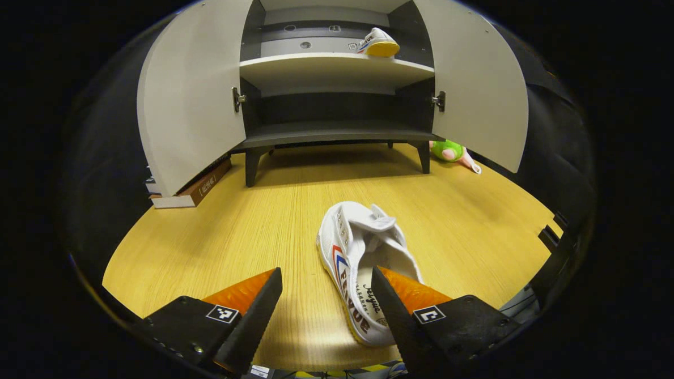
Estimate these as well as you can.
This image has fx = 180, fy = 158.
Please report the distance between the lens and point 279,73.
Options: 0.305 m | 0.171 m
0.305 m
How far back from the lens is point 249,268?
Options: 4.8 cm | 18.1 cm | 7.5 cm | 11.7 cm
18.1 cm
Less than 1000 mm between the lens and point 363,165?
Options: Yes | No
Yes
